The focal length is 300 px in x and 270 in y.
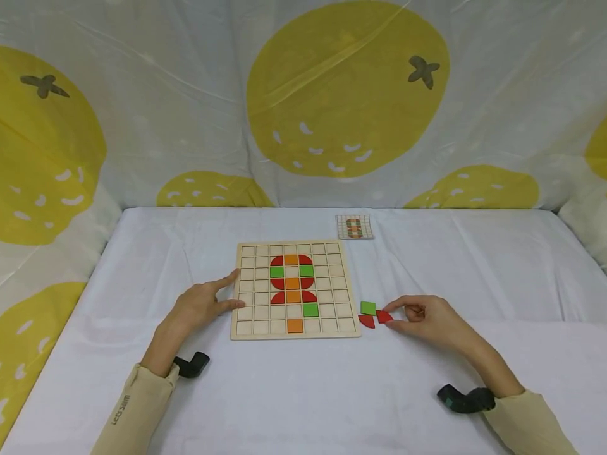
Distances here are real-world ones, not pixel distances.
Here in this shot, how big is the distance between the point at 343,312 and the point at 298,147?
348mm

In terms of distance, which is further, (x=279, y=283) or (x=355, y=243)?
(x=355, y=243)

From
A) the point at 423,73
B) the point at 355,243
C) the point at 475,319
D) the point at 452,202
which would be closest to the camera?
the point at 423,73

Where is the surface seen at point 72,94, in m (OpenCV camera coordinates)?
(-0.395, -0.253, 0.479)

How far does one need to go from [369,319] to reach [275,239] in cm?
25.6

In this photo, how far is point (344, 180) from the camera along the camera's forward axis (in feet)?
2.142

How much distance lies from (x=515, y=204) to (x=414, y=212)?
225mm

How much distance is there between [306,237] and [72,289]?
1.543 feet

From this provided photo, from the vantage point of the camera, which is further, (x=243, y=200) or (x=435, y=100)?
(x=243, y=200)

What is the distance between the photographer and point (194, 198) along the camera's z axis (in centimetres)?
68.4

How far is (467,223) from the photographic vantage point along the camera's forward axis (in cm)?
69.5

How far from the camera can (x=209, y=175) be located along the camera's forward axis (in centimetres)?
62.1

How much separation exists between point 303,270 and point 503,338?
14.16 inches

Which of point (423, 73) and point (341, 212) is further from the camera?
point (341, 212)

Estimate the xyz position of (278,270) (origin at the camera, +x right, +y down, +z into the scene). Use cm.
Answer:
(-5.1, 9.6, 59.5)

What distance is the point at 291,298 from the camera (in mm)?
555

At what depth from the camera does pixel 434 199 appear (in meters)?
0.717

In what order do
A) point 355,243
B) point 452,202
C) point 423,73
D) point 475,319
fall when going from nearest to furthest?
point 423,73 → point 475,319 → point 355,243 → point 452,202

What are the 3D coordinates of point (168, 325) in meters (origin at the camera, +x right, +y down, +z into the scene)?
(-0.200, 0.161, 0.425)

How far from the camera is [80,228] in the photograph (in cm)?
55.4

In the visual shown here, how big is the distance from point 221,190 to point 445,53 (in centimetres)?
47.5

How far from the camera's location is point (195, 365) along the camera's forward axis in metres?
0.449

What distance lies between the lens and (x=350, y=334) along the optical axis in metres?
0.519
